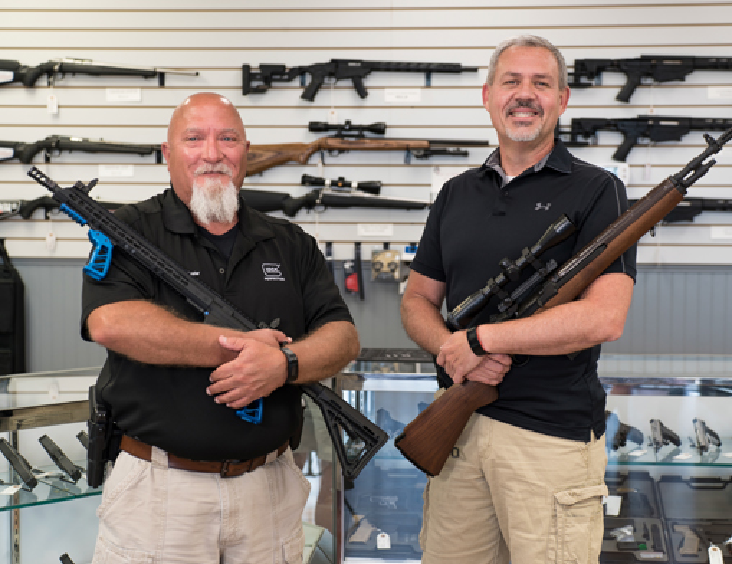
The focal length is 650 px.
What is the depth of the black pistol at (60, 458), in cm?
222.1
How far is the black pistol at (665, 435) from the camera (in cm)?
247.1
